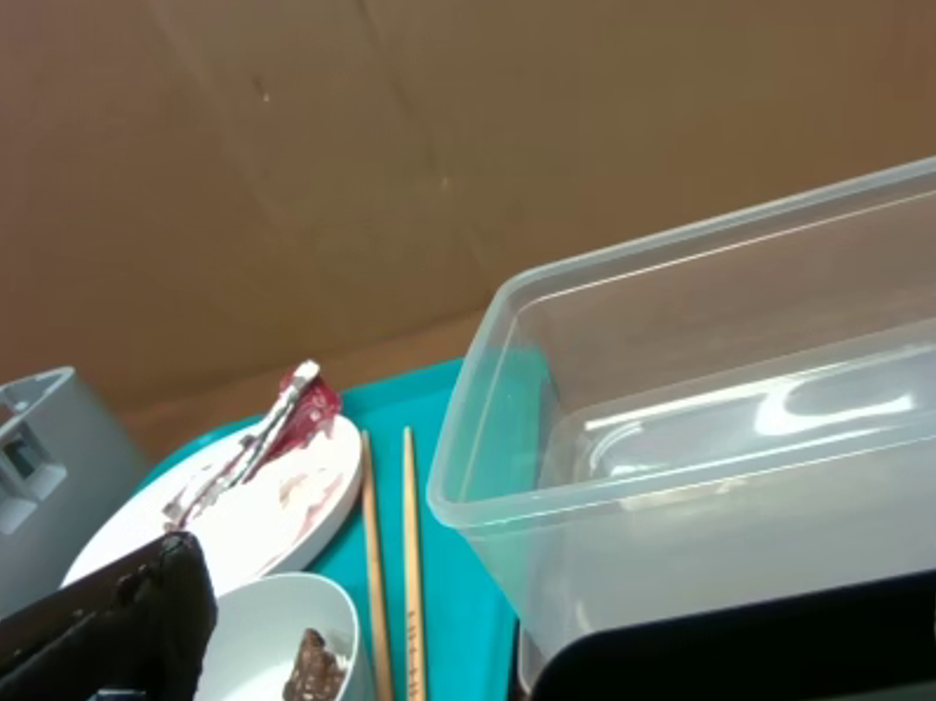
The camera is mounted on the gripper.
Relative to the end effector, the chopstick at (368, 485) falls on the left.
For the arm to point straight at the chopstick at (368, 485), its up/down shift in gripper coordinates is 0.221 meters down.
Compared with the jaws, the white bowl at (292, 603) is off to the left.
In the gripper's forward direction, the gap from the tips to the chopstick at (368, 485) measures 0.294 meters.
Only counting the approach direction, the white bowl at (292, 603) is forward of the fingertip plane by 0.174 meters.
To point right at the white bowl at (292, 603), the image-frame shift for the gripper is down.
